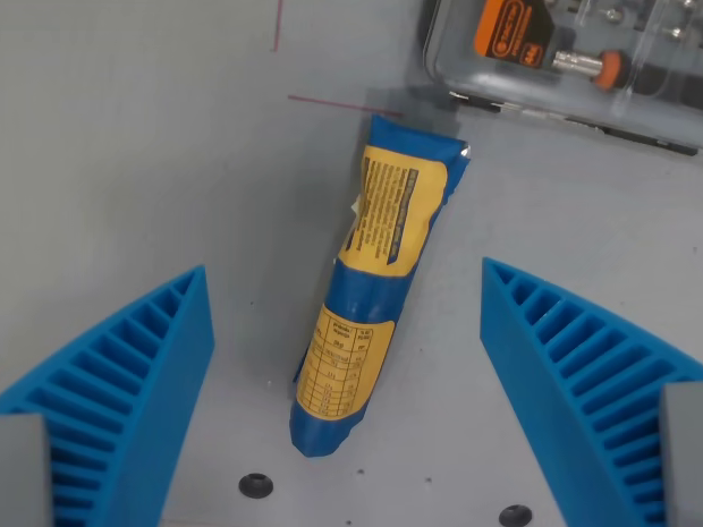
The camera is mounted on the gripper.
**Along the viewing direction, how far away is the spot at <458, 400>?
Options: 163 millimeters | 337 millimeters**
337 millimeters

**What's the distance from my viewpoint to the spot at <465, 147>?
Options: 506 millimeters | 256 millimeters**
256 millimeters

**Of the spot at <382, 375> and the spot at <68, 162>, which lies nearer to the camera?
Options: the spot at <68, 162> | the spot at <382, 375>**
the spot at <68, 162>

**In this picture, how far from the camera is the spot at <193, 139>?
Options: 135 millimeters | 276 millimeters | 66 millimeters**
276 millimeters

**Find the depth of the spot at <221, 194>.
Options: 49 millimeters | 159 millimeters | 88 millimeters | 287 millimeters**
287 millimeters

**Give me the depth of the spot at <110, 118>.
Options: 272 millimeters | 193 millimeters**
272 millimeters

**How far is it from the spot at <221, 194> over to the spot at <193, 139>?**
25 millimeters

